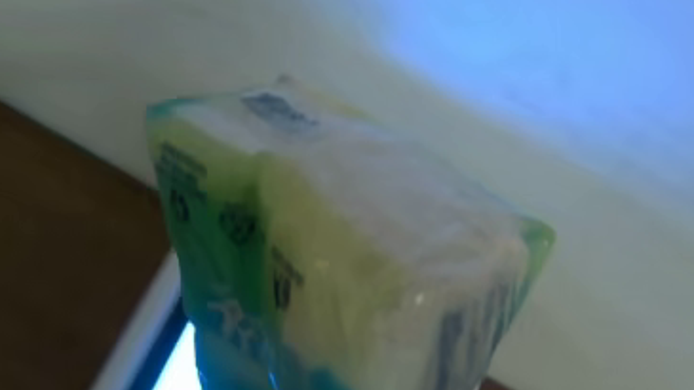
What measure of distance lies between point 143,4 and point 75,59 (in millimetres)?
50

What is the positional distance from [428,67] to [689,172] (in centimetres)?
8.0

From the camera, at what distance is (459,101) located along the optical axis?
188 millimetres

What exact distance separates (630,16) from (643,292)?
0.317 feet

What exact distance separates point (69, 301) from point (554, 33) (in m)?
0.190

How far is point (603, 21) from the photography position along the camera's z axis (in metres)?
0.157

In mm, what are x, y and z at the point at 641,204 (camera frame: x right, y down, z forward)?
(89, 3, 185)

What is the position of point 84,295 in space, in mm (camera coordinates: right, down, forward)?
(-99, 38, 233)

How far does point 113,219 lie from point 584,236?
0.603 ft

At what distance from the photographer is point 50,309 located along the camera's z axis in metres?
0.226

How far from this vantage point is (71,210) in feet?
0.833

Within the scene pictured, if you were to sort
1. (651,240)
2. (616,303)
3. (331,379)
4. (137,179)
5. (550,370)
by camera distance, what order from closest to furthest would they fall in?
(331,379), (651,240), (616,303), (550,370), (137,179)

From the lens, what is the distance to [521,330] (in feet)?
0.775

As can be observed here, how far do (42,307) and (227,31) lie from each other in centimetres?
12.1

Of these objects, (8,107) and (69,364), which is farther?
(8,107)

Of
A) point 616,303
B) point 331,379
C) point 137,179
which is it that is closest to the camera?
point 331,379

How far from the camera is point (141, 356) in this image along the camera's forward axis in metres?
0.152

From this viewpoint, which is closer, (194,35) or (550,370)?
(194,35)

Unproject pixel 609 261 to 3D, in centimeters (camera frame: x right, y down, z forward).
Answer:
(8.7, 2.2, 20.2)

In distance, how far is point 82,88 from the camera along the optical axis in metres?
0.253

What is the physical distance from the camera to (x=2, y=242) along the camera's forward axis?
236 millimetres

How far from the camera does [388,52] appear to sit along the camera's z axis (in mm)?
188

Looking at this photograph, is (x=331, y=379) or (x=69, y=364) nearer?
(x=331, y=379)
